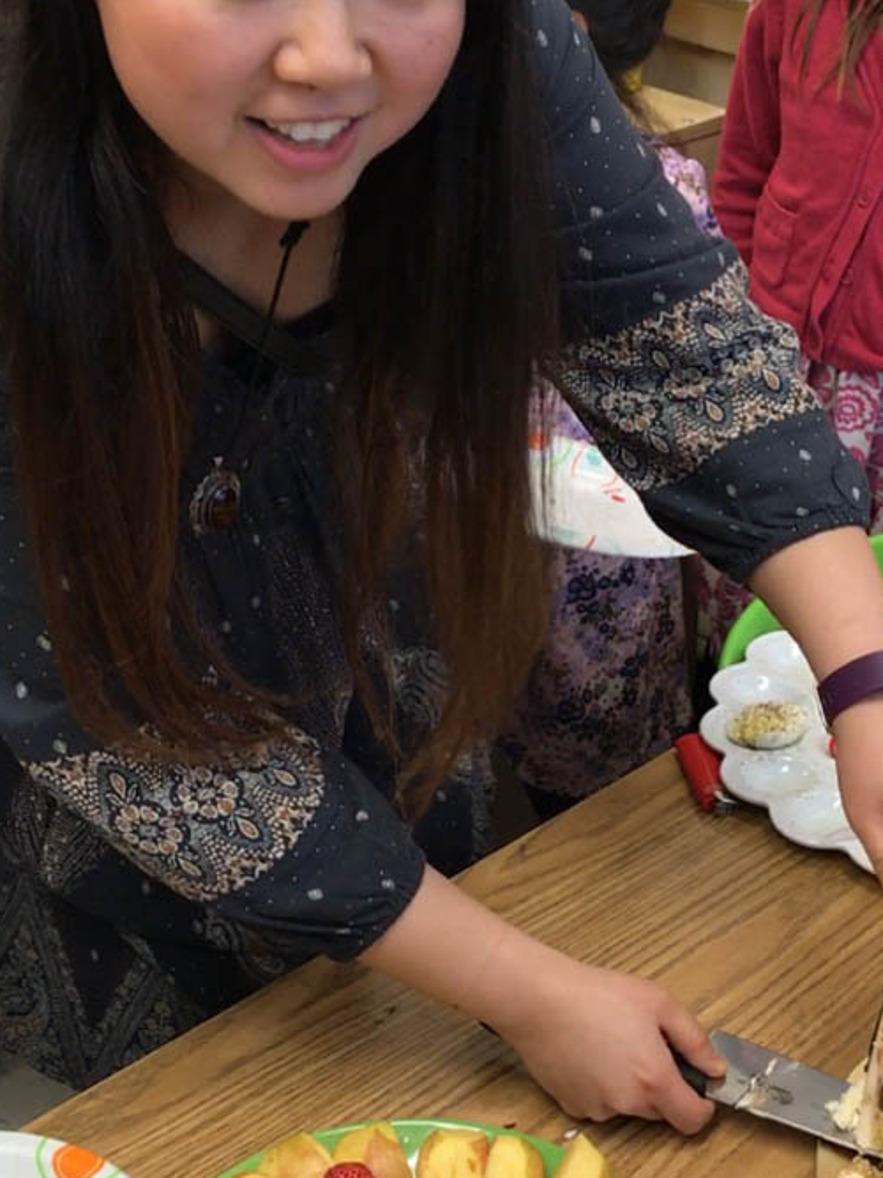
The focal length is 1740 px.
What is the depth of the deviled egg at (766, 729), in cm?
140.8
